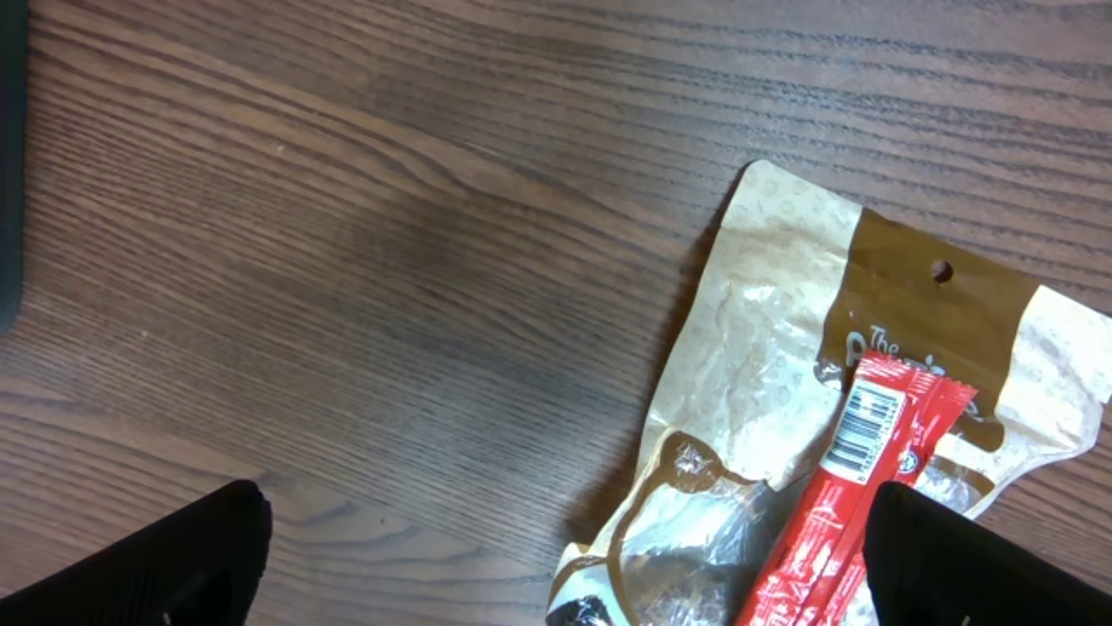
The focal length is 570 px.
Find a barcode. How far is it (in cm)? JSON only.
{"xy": [871, 414], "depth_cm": 17.8}
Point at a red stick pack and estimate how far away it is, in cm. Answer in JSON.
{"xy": [906, 402], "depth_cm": 17.6}
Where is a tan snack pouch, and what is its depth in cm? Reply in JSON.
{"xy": [831, 284], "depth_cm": 19.4}
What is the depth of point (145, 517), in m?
0.26
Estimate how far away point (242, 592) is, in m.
0.09
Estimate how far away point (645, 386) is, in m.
0.22
